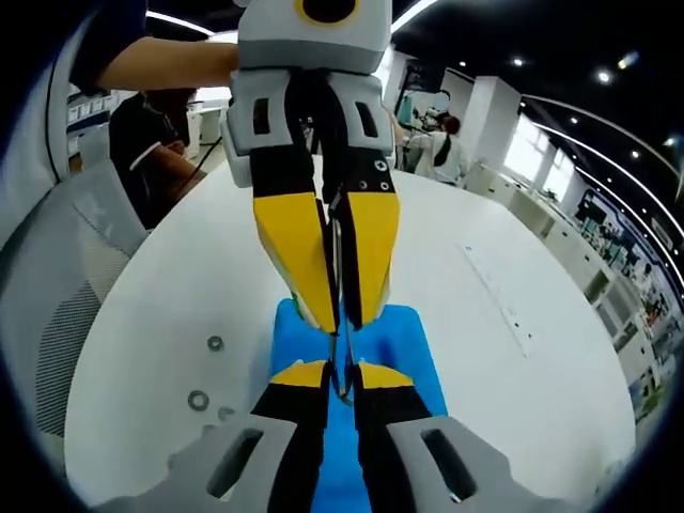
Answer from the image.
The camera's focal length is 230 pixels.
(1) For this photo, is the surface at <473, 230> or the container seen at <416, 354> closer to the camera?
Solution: container seen at <416, 354>
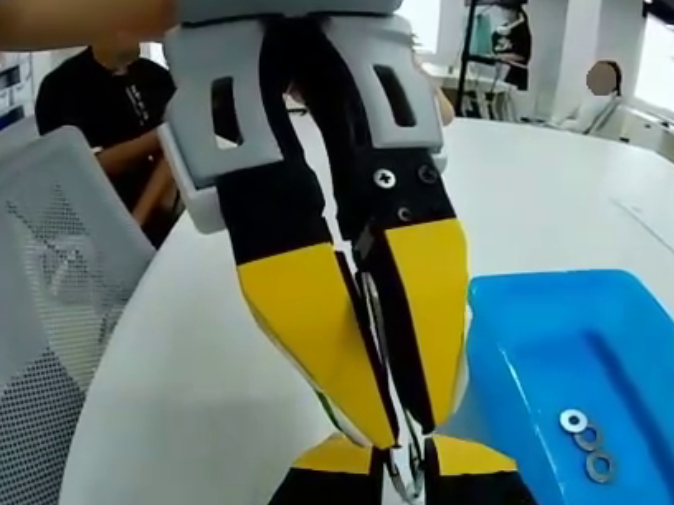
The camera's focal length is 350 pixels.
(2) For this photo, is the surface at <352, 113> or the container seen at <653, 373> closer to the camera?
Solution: surface at <352, 113>
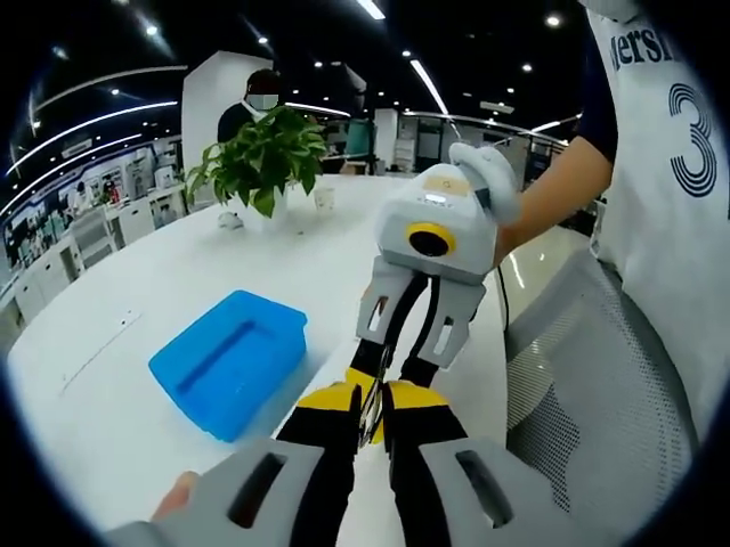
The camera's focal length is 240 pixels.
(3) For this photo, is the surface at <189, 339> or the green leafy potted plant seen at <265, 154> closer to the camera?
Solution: surface at <189, 339>
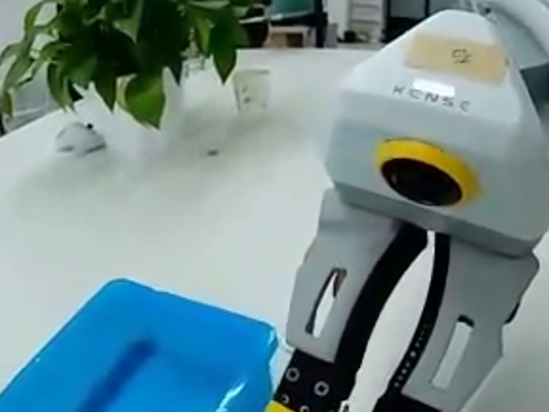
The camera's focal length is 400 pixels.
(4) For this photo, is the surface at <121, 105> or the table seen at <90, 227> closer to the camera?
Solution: table seen at <90, 227>
